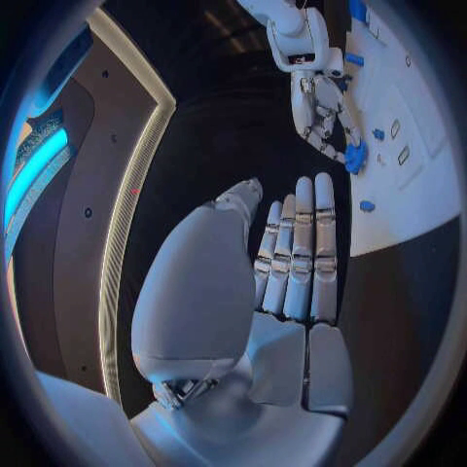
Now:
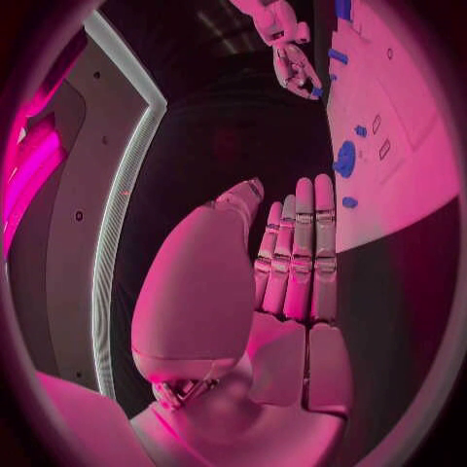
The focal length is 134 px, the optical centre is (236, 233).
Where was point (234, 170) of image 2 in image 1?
[246, 170]
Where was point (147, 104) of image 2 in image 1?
[156, 103]
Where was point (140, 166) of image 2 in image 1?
[149, 164]
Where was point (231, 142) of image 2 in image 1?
[241, 141]
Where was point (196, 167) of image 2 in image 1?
[206, 166]
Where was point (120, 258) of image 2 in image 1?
[128, 255]
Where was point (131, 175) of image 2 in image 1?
[140, 173]
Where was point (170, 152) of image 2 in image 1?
[180, 150]
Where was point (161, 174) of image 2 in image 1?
[171, 172]
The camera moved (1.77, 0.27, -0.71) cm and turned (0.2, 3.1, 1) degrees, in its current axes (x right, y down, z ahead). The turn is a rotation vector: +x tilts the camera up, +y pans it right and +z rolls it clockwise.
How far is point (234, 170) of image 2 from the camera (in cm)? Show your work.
Match in image 1: (246, 170)
Lens distortion: too large to triangulate
Estimated depth ≈ 70.4 cm
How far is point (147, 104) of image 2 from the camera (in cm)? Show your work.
Match in image 1: (156, 103)
Lens distortion: too large to triangulate
Estimated depth ≈ 102.0 cm
